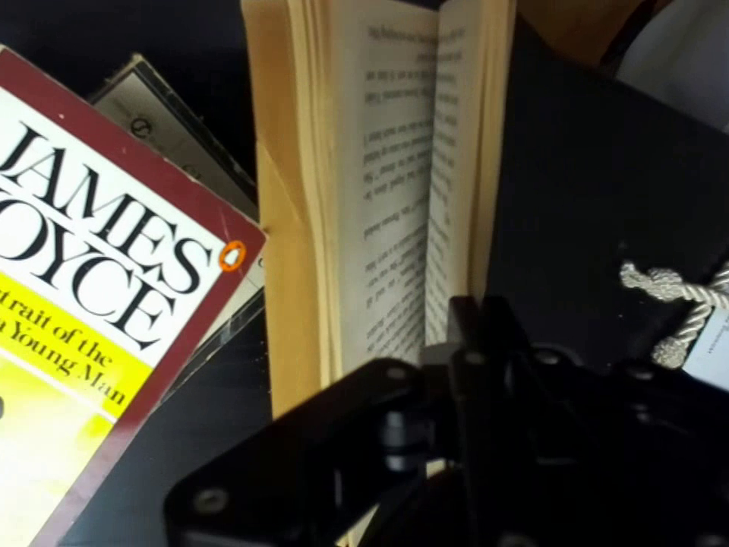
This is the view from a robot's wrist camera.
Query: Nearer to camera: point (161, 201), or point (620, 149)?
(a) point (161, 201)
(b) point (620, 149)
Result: a
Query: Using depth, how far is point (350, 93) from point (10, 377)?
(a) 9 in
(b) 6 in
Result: b
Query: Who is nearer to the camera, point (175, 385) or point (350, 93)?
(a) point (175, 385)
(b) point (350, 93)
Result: b
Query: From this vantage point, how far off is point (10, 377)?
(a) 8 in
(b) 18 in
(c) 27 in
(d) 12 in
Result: a
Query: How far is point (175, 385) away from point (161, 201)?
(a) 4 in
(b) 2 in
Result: a
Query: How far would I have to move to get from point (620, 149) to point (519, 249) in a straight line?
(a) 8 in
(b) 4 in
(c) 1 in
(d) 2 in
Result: b
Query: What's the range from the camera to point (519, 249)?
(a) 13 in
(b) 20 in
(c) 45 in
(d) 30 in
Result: a
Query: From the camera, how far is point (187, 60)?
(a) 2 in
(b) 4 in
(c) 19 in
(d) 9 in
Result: d
